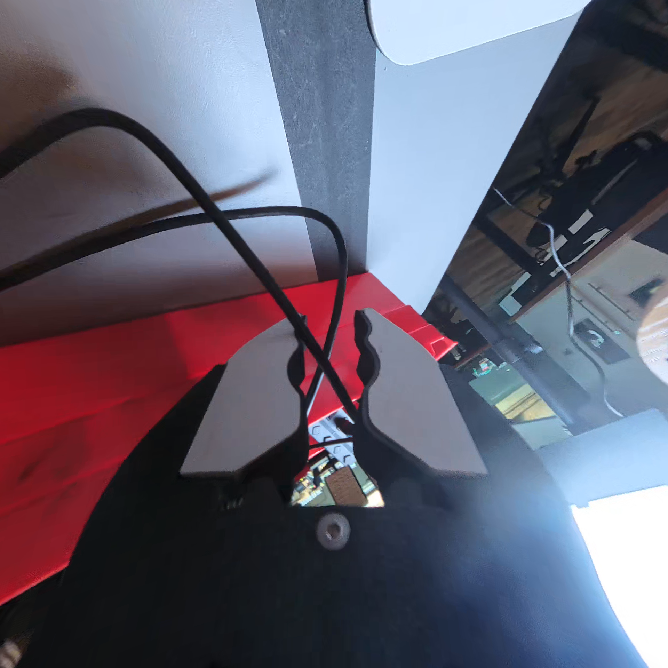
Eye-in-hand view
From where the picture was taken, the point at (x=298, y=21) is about 97 mm away.
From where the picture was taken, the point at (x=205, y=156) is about 115 mm away.
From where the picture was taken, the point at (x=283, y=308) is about 107 mm away.
